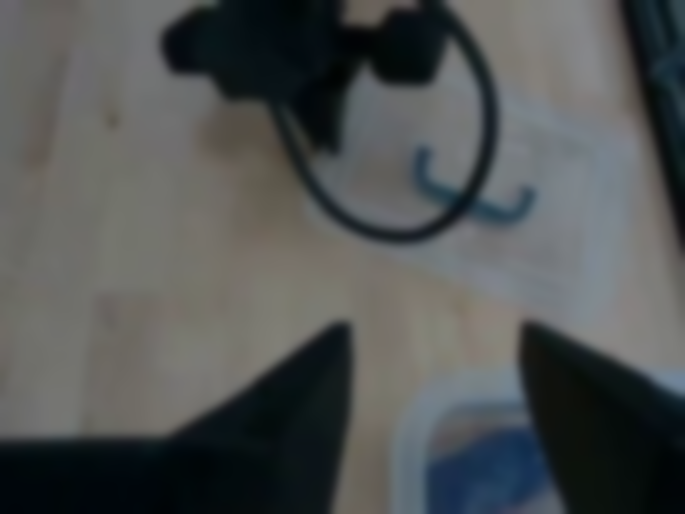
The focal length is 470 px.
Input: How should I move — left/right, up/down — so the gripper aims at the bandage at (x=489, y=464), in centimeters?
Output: 5.6 right, then 19.6 down
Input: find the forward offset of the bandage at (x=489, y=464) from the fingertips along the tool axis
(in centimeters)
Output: 16.0
